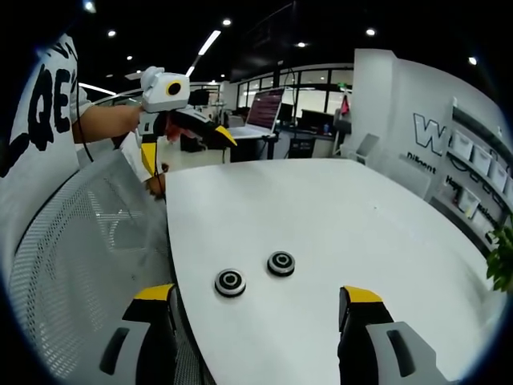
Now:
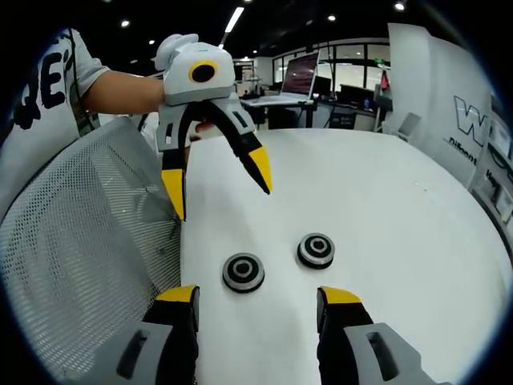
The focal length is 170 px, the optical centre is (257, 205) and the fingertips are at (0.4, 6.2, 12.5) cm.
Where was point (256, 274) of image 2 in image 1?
[240, 283]
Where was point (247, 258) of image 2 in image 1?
[232, 272]
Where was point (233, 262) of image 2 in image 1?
[223, 275]
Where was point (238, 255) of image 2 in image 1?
[226, 270]
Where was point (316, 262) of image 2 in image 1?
[281, 271]
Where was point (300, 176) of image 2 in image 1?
[263, 204]
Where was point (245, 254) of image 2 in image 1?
[231, 269]
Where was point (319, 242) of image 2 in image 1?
[283, 257]
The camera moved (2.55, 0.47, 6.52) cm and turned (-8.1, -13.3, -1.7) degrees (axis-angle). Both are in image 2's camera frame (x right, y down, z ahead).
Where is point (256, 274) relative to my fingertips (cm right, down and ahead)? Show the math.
In image 1: (240, 283)
Lens distortion: too large to triangulate
Depth ~ 15.7 cm
Right of the camera ~ -0.1 cm
Down from the camera ~ 6.8 cm
Offset = (right, down, depth) - fingertips = (-0.1, 6.8, 15.7) - (0.4, 6.2, 12.5) = (-0.5, 0.6, 3.2) cm
Between the fingers? no
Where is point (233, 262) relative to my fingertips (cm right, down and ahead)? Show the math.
In image 1: (223, 275)
Lens distortion: too large to triangulate
Depth ~ 17.0 cm
Right of the camera ~ -2.5 cm
Down from the camera ~ 6.0 cm
Offset = (right, down, depth) - fingertips = (-2.5, 6.0, 17.0) - (0.4, 6.2, 12.5) = (-2.9, -0.2, 4.5) cm
Between the fingers? no
